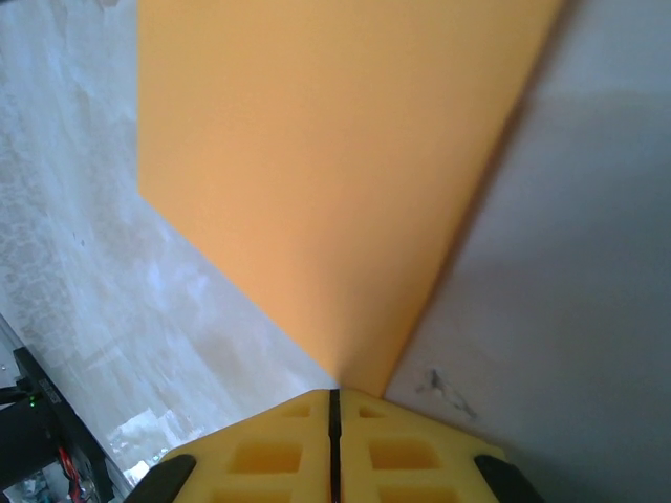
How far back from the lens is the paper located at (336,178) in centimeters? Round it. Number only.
8

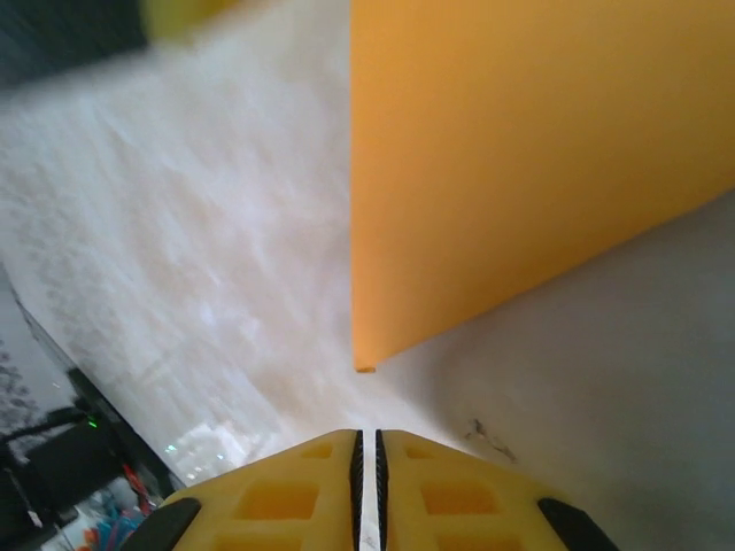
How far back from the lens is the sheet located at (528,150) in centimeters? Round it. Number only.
6

